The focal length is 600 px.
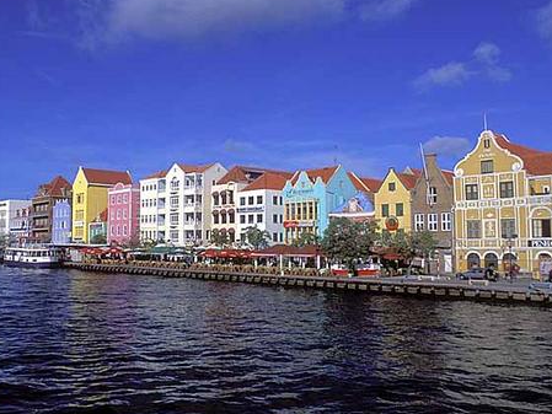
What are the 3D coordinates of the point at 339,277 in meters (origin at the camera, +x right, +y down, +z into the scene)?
(6.59, 7.22, 61.67)

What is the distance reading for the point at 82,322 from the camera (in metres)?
37.7

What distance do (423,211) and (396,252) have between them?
829cm

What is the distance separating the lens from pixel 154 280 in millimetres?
75843

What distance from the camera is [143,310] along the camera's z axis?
43894 millimetres

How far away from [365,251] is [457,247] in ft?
33.3

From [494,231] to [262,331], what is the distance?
3642 centimetres

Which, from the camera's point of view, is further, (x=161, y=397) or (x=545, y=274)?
(x=545, y=274)

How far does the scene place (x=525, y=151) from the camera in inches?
2574

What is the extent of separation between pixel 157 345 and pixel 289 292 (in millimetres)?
28511

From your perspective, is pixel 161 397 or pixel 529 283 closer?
pixel 161 397

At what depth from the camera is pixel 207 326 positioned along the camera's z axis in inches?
1414

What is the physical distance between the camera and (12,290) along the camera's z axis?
61359mm

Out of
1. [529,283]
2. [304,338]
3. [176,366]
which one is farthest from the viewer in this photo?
[529,283]

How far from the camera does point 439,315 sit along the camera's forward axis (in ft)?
131

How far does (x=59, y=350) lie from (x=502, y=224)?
46.9m

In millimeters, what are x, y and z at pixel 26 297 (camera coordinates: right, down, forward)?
(-22060, 8046, 53351)

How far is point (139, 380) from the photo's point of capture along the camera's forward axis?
22.7 m

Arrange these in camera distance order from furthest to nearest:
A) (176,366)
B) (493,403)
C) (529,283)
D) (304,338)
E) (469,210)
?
1. (469,210)
2. (529,283)
3. (304,338)
4. (176,366)
5. (493,403)

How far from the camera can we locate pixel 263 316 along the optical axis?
40115mm

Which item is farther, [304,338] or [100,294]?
[100,294]

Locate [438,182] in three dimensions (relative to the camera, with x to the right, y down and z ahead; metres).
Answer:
(18.62, -2.81, 68.41)

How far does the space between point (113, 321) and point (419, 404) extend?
23.9 m
